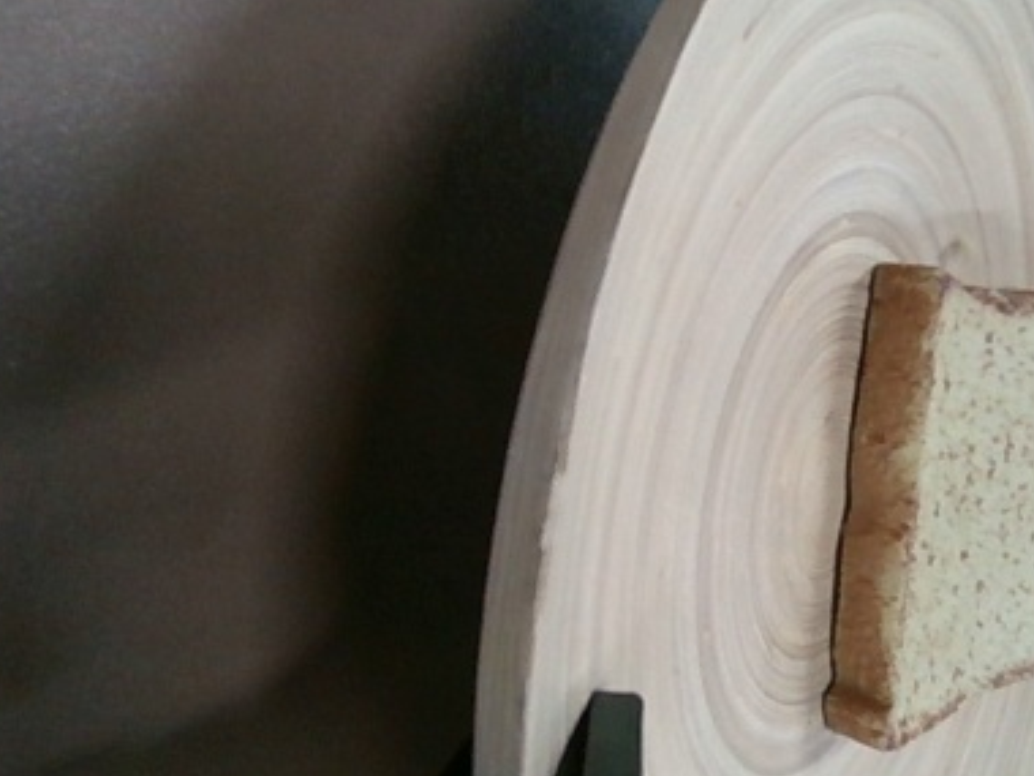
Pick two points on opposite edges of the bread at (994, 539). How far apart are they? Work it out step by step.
Actual size ~ 10.2 cm
Edges: (979, 688), (1019, 293)
Size in the image = sqrt((1019 - 979)**2 + (688 - 293)**2) = 397 px
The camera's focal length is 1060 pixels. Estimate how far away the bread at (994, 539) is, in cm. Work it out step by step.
Distance from the camera = focal length * actual size / size in the image = 1060 * 10.2 / 397 = 27.2 cm
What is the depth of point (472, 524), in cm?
18.8
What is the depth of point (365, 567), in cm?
16.9
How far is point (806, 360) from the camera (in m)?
0.232
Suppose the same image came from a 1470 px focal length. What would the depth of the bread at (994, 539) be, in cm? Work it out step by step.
Distance from the camera = focal length * actual size / size in the image = 1470 * 10.2 / 397 = 37.8 cm
